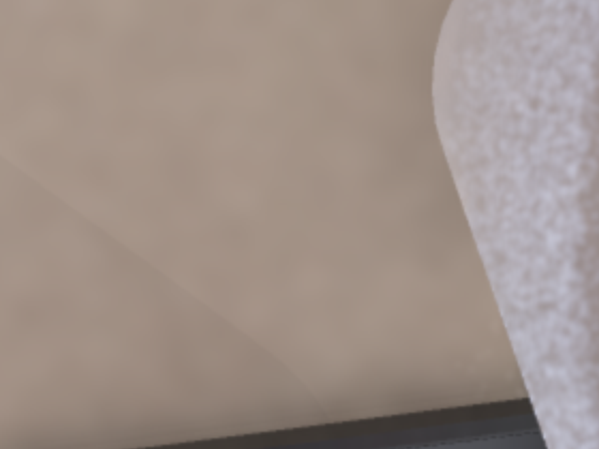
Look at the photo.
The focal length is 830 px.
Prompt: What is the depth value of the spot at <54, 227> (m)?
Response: 0.118 metres

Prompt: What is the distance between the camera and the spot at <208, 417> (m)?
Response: 0.124 metres

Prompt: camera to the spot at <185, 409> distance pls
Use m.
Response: 0.124 metres

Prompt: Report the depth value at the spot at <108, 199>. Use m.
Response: 0.117 metres

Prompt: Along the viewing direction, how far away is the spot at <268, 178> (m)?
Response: 0.116 metres

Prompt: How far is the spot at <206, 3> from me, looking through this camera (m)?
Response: 0.111 metres

